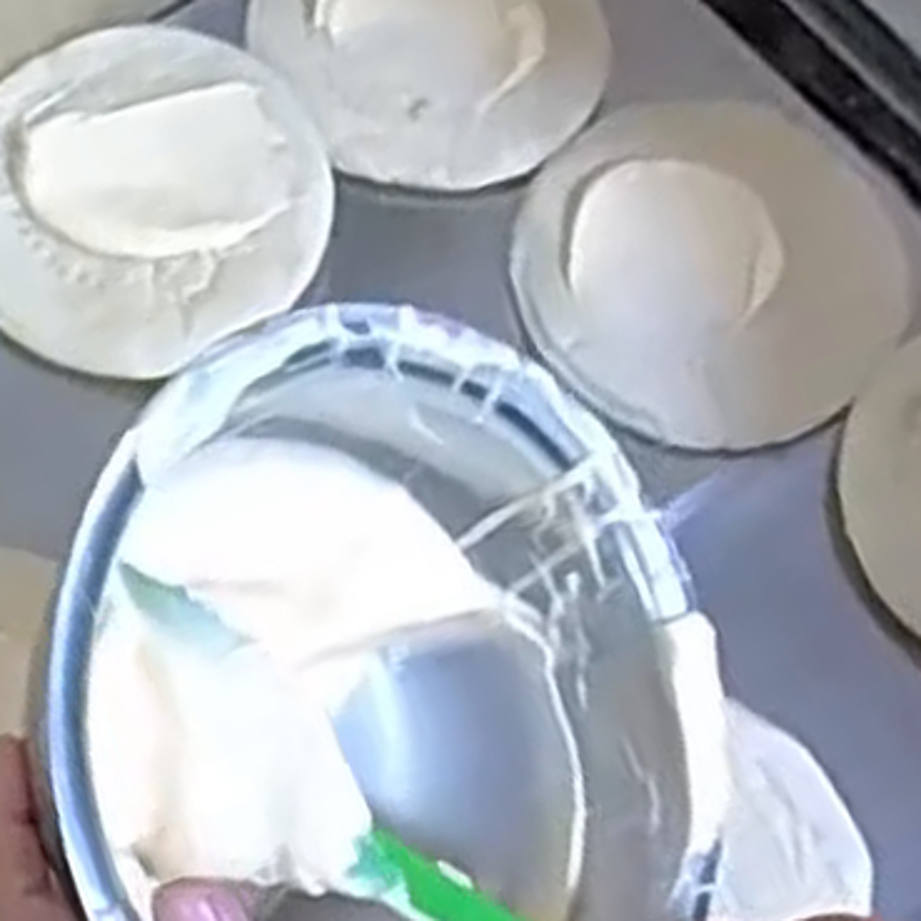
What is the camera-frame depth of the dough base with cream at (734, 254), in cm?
71.4
